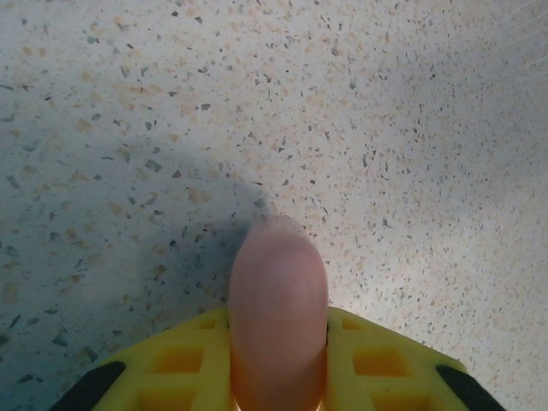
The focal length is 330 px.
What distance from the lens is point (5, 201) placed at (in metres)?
0.083

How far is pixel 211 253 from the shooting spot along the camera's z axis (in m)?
0.112

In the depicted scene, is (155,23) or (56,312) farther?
(155,23)

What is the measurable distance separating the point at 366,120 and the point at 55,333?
5.79 inches

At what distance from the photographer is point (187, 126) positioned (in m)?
0.111

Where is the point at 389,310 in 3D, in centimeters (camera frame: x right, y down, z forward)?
(5.6, 5.1, 16.0)

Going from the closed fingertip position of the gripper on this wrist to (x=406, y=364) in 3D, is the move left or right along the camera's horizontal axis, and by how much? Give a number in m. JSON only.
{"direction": "right", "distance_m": 0.026}

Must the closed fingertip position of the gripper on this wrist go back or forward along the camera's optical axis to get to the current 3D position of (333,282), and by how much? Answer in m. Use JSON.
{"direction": "forward", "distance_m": 0.049}

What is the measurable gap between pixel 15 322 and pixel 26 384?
0.62 inches

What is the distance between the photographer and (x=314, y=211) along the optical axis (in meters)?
0.139

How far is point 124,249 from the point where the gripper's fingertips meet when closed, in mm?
50

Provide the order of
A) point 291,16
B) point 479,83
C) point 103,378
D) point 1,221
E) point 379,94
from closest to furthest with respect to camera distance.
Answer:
point 103,378, point 1,221, point 291,16, point 379,94, point 479,83

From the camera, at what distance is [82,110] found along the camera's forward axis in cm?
9.4

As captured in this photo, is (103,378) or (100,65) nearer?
(103,378)

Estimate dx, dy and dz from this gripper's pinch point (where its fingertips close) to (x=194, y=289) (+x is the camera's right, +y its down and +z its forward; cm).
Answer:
(-2.7, -0.7, 1.5)

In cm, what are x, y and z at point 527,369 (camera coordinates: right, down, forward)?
(18.4, 11.9, 23.9)

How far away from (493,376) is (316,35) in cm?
23.0

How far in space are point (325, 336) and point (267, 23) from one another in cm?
11.8

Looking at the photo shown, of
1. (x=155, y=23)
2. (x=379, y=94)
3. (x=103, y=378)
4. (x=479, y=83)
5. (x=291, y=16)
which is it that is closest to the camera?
(x=103, y=378)

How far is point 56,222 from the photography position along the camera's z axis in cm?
8.9

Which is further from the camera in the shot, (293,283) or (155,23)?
(155,23)

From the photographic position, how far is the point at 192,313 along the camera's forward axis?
0.107 meters

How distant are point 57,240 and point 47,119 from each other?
33 millimetres

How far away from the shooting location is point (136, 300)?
9.8 centimetres

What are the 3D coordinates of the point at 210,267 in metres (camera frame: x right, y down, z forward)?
(-0.021, 0.021, 0.112)

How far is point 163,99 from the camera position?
0.108 meters
